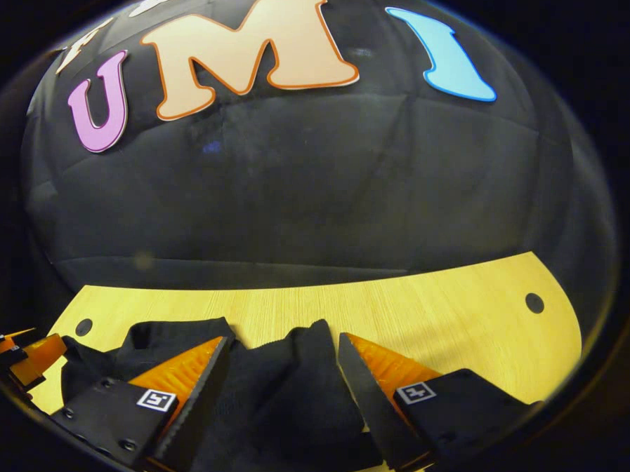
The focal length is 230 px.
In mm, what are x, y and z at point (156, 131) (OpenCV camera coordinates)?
(-291, -249, 330)

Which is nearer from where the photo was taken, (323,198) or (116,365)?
(116,365)

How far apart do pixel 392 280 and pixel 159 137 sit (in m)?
0.509

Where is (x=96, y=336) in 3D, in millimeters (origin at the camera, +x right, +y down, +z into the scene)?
(-351, 178, 210)

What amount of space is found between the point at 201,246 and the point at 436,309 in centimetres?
46.2

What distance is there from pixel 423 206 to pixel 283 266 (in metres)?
0.304

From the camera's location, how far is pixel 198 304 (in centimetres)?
30.3

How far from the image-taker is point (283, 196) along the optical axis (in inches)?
15.58

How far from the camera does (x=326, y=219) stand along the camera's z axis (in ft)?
1.348

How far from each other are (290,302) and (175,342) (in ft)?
0.553

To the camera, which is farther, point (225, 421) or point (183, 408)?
point (225, 421)

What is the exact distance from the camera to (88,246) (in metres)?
0.461

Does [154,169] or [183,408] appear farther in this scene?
[154,169]

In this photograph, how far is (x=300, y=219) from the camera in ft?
1.360

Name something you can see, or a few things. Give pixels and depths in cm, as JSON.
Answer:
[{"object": "garment", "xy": [281, 402], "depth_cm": 16.0}, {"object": "table", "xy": [428, 311], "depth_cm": 27.6}]

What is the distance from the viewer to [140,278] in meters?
0.519

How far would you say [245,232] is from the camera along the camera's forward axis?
434mm

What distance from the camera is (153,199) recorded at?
403 millimetres
